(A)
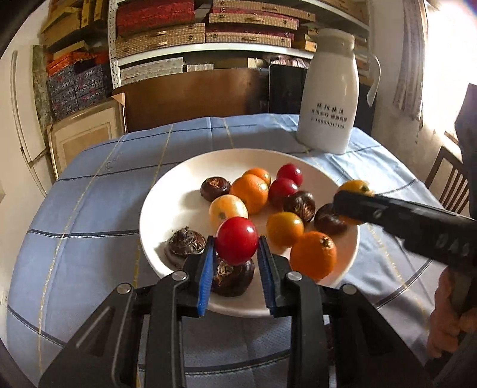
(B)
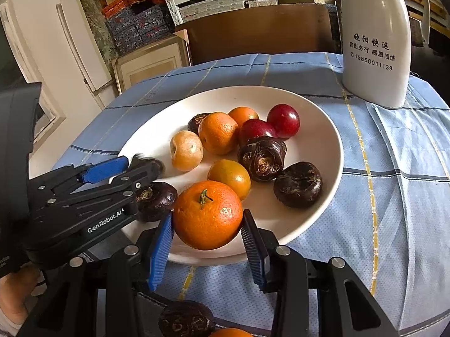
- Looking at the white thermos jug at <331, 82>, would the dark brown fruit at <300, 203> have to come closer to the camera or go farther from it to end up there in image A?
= farther
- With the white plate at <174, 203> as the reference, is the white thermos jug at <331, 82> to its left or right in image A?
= right
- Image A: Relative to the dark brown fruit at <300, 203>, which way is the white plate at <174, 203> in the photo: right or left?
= left
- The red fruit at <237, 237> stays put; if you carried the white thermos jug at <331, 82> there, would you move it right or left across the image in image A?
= left
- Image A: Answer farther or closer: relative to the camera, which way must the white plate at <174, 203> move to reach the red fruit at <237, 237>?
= closer
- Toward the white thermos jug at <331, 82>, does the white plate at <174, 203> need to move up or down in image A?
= up
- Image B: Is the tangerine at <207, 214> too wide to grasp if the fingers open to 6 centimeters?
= No.
